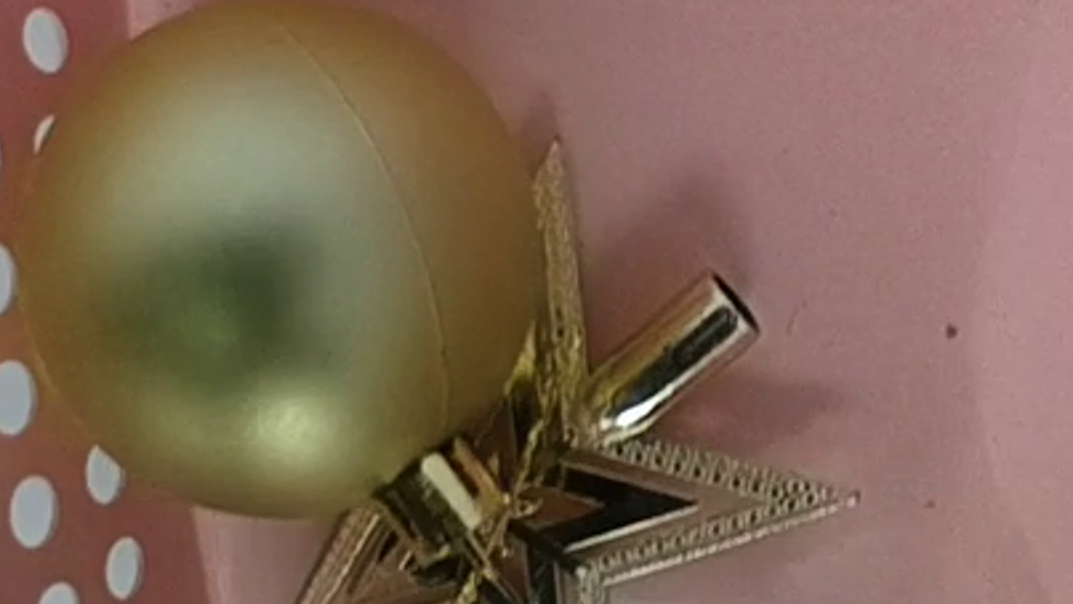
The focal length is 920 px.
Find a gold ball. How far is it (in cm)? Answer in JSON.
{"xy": [278, 251], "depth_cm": 8.4}
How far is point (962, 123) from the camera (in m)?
0.10
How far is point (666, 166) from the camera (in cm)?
11.1
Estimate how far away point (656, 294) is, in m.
0.12
